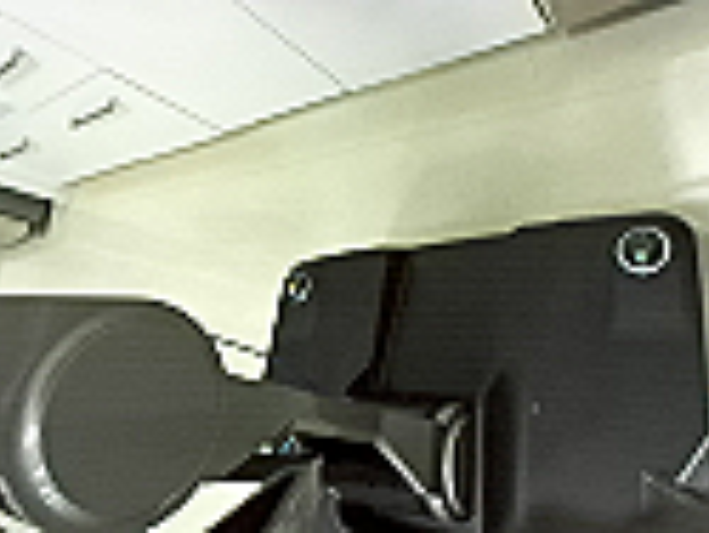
- Distance of the point at (127, 53) from the lens in centimeters?
- I'd say 117.9 cm.
- Depth of the point at (343, 189) from the viewer in centimeters?
- Maybe 126.6 cm.
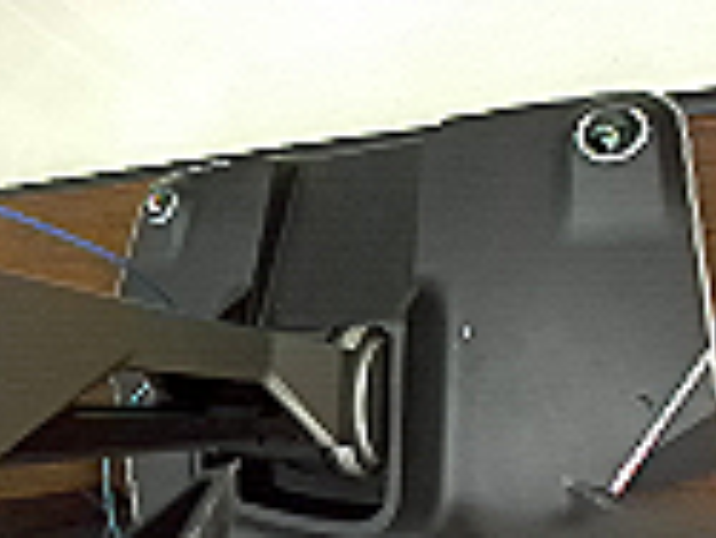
- Distance of the point at (358, 449) from the lens in centimeters?
- I'd say 40.1 cm.
- Depth of the point at (398, 340) from the viewer in centimeters?
- Maybe 43.6 cm.
